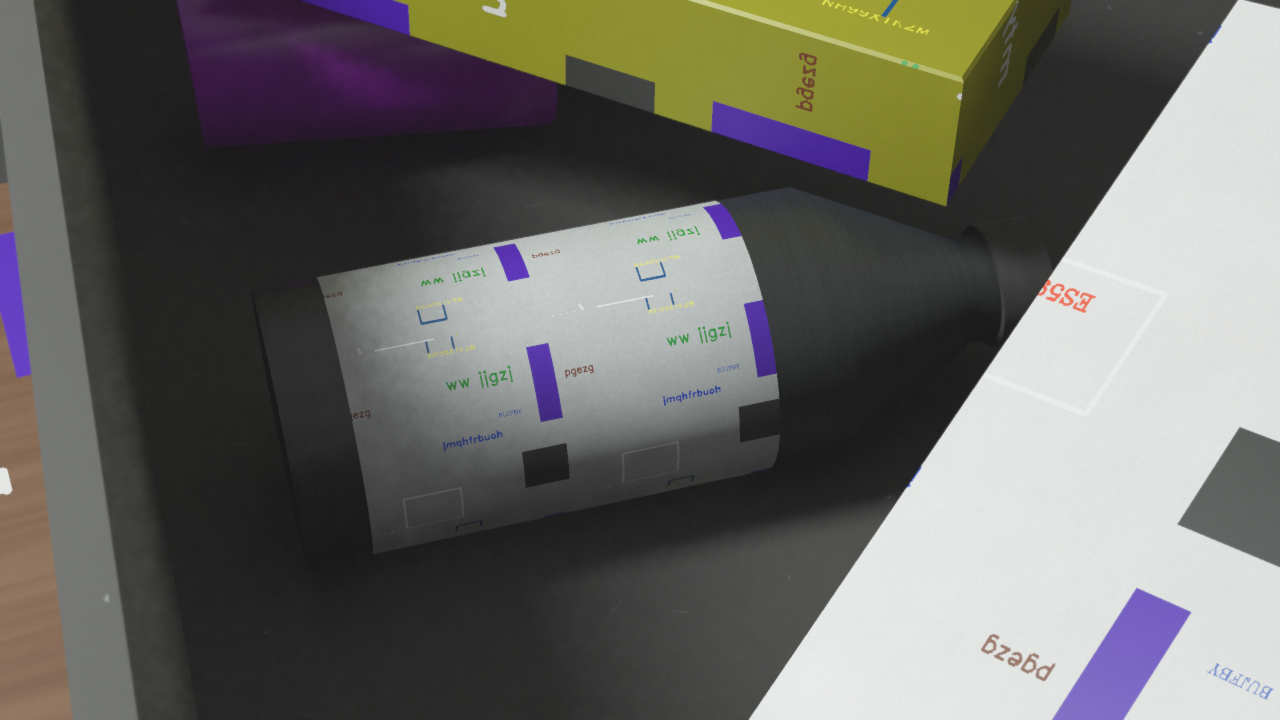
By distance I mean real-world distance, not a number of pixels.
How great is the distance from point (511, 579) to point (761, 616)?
0.06m

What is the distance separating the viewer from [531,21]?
559 millimetres

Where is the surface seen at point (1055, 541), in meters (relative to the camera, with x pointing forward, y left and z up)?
(0.460, -0.081, -0.035)

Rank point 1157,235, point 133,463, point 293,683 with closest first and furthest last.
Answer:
point 133,463, point 1157,235, point 293,683

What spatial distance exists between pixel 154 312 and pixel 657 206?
13.8 centimetres

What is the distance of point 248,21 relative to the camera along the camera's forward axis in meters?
0.62

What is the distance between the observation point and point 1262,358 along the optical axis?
1.517ft

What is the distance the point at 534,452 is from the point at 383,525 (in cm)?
3.7

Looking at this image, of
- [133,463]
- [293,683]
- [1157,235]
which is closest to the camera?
[133,463]

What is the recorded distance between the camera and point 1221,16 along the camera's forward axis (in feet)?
2.30

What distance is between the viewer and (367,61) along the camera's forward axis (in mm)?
621

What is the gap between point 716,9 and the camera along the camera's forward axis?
53.1 centimetres

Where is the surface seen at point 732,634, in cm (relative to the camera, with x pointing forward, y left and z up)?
(53.5, -2.1, -6.2)

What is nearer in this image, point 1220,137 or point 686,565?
point 1220,137

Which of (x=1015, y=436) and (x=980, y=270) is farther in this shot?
(x=980, y=270)

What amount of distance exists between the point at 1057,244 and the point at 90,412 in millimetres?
339

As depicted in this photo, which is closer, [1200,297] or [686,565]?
[1200,297]

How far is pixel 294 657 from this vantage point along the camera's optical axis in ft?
1.75

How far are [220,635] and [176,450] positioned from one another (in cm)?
6.2

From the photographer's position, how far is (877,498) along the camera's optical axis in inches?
22.23

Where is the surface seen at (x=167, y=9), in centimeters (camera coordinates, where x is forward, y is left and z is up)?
(71.6, 14.4, 10.7)

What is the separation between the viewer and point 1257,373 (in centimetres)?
46.1

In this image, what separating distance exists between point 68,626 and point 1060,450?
0.22 meters
